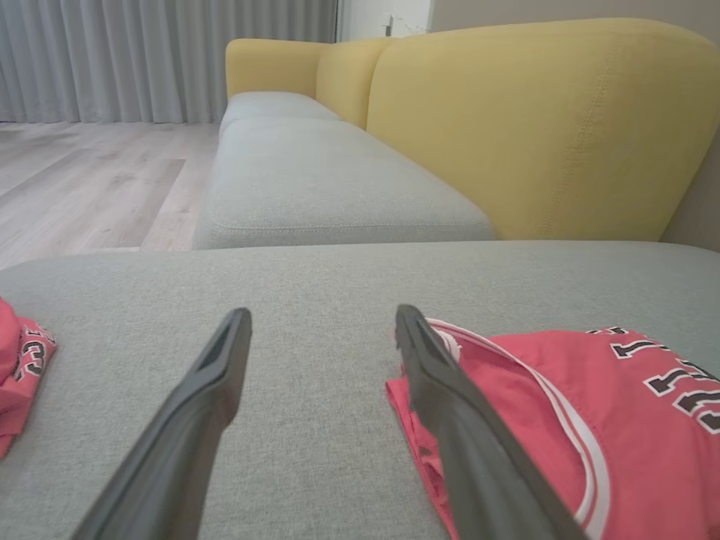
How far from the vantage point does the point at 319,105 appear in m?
2.050

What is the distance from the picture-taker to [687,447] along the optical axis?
0.655 feet

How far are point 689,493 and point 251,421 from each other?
0.231 m

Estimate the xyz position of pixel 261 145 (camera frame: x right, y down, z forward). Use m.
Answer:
(-0.263, -0.331, 0.966)

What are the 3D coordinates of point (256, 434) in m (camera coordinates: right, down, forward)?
(-0.062, 0.100, 0.212)

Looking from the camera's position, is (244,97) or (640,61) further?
(244,97)

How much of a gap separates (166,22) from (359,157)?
3154 millimetres

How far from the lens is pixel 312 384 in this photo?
25.0cm

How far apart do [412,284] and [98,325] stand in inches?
11.43

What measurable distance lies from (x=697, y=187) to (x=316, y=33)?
3.413 metres

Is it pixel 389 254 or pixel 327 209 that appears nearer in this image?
pixel 389 254

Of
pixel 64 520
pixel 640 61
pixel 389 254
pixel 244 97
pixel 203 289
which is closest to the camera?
pixel 64 520

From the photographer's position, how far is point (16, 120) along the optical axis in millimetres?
2893

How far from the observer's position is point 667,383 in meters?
0.236

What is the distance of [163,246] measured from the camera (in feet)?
3.903

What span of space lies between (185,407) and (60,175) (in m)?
2.335

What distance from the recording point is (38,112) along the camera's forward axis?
9.572 ft

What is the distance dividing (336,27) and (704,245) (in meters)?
3.443

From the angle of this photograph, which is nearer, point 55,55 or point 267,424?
point 267,424

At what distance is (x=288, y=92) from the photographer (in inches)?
101.32

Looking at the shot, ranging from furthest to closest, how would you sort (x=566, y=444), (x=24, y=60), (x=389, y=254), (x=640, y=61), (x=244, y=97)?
(x=24, y=60) → (x=244, y=97) → (x=640, y=61) → (x=389, y=254) → (x=566, y=444)

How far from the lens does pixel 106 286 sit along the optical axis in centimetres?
33.4

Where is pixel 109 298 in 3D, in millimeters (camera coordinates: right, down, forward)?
(-235, 26, 317)
